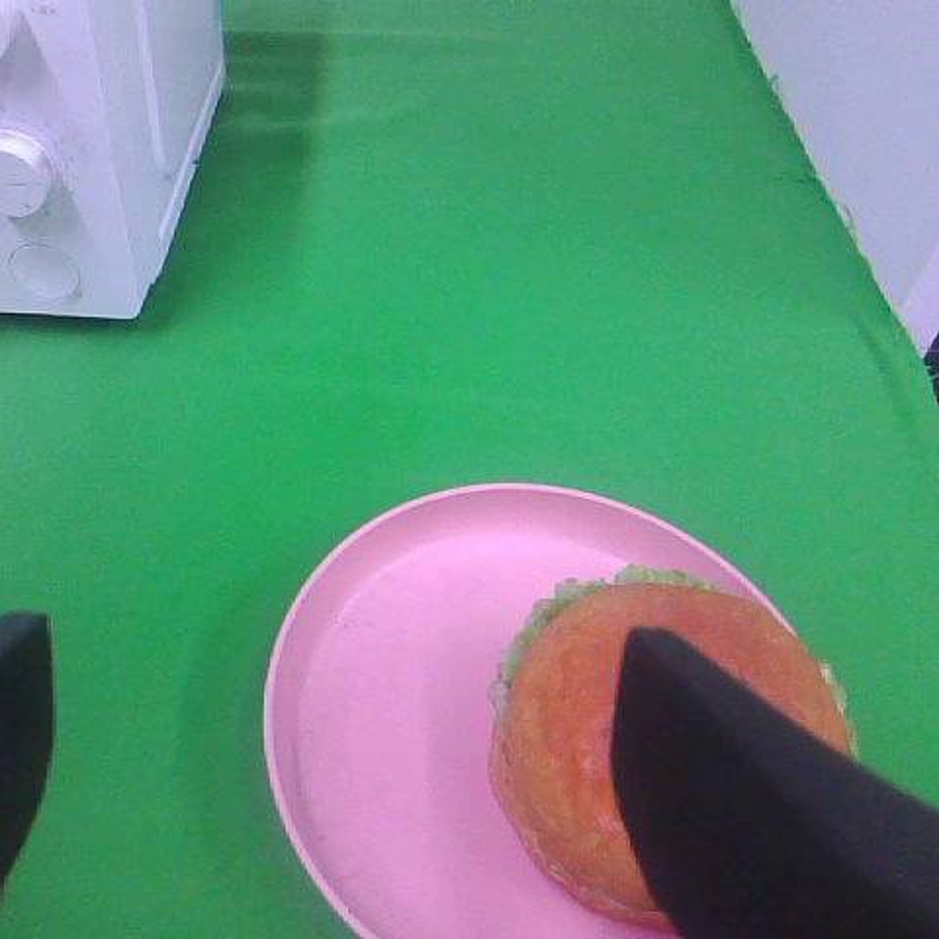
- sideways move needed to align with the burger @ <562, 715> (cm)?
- 6.5 cm right
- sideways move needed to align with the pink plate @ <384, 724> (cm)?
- 1.8 cm right
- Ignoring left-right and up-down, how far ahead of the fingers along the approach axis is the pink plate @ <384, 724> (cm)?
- 19.5 cm
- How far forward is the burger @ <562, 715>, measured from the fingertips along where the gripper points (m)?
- 0.131 m
